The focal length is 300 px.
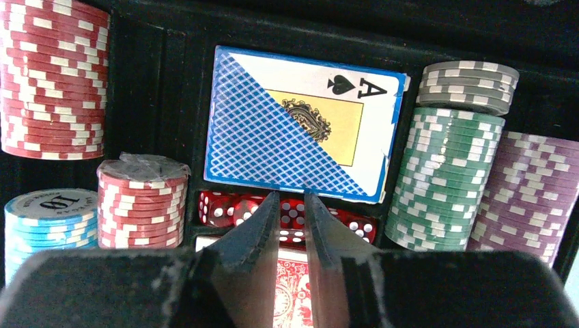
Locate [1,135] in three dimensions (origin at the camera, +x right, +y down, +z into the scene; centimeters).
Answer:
(-12.6, -1.2, 12.6)

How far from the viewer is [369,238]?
0.16 m

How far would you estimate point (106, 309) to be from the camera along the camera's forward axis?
0.100ft

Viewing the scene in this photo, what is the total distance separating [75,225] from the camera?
139 mm

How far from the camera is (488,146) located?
127 mm

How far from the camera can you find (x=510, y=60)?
0.408ft

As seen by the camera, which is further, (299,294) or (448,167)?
(299,294)

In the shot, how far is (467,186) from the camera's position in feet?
0.42

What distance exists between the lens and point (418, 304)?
32mm

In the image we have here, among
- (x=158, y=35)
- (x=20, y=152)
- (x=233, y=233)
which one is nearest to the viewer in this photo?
(x=233, y=233)

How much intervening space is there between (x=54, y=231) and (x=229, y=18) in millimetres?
125

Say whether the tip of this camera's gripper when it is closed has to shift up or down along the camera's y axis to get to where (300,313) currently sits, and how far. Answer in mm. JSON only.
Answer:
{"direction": "down", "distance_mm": 67}

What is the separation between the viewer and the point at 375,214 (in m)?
0.15

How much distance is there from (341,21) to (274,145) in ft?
0.20

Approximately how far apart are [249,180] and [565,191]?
144 mm

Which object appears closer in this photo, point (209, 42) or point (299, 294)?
point (209, 42)

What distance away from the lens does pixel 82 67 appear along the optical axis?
0.13 metres

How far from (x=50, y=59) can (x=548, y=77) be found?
0.21 meters

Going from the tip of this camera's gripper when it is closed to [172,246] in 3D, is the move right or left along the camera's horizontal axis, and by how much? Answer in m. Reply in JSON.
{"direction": "left", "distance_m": 0.059}

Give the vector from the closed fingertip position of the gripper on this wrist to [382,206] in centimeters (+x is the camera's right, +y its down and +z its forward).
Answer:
(4.8, 0.4, 0.4)

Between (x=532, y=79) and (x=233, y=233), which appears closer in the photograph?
(x=233, y=233)

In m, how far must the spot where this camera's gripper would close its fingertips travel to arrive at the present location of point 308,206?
0.02

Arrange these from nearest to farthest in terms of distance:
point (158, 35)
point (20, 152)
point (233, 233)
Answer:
point (233, 233) < point (20, 152) < point (158, 35)

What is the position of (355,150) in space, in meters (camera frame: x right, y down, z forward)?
(0.031, -0.007, 0.144)

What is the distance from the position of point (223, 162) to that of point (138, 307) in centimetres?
11.5

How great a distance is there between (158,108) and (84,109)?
0.04m

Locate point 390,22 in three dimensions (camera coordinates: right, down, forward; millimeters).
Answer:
(41, -59, 123)
